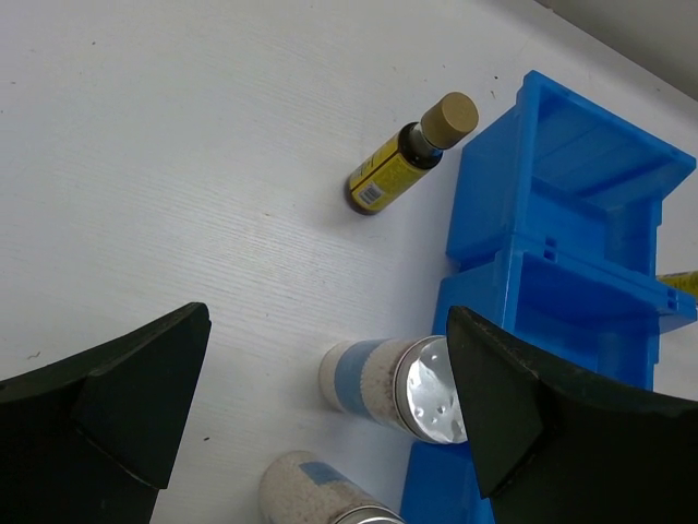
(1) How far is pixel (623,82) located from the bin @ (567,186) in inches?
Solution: Approximately 8.7 inches.
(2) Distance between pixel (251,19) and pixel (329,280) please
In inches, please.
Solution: Approximately 10.2 inches.
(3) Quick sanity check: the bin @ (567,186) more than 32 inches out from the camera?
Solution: No.
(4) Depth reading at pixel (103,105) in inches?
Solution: Approximately 13.4 inches.
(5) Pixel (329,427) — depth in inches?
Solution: Approximately 13.9 inches.
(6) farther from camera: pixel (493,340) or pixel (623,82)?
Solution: Pixel (623,82).
